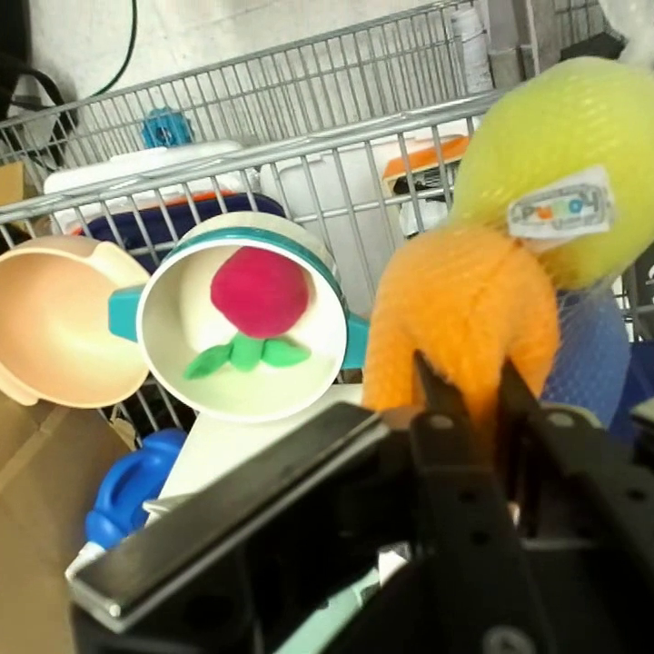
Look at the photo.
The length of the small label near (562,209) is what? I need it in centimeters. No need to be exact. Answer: 3
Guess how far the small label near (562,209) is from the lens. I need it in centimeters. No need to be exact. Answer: 17
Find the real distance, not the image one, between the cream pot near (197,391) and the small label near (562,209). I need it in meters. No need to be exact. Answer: 0.31
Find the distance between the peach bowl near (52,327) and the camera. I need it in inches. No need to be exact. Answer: 19
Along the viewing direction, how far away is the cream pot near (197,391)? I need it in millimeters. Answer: 430
